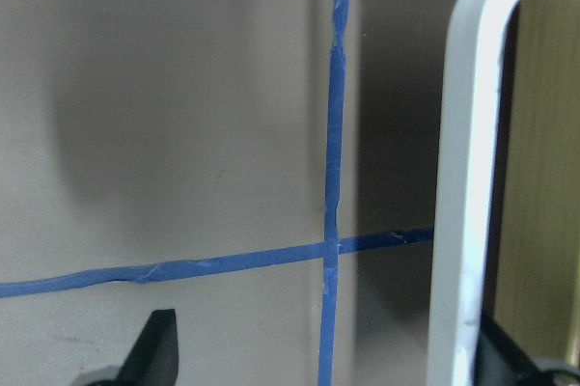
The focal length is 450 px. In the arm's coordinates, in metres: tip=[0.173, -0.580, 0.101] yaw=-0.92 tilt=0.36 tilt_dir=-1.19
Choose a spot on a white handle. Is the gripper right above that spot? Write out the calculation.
White handle: pixel (461, 164)
Going straight down, the gripper lands at: (235, 222)
Offset right in the image ≈ 0.039 m
Offset up in the image ≈ 0.058 m
Image right, in the arm's axes = (cos(yaw), sin(yaw)) = (cos(-0.92), sin(-0.92)) = (0.606, -0.796)
Image up, in the arm's axes = (-sin(yaw), cos(yaw)) = (0.796, 0.606)
Move = offset right × image right + offset up × image up = 0.039 × (0.606, -0.796) + 0.058 × (0.796, 0.606) = (0.070, 0.004) m
New position = tip + move = (0.173, -0.580) + (0.070, 0.004) = (0.243, -0.576) m
Length of the move = √(0.070² + 0.004²) = 0.070 m
Lined up (within 0.02 m)? 0.070 ≥ 0.02, so no
